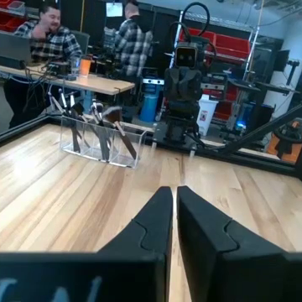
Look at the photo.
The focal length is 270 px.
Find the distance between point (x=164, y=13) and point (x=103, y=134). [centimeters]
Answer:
341.3 cm
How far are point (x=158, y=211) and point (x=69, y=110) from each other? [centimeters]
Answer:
58.2 cm
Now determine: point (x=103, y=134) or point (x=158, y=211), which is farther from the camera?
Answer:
Point (x=103, y=134)
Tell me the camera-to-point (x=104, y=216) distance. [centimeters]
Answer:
41.2 cm
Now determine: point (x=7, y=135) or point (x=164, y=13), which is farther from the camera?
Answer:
Point (x=164, y=13)
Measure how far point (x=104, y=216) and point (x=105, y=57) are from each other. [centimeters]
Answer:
243.3 cm
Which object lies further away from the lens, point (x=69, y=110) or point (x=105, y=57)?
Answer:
Point (x=105, y=57)
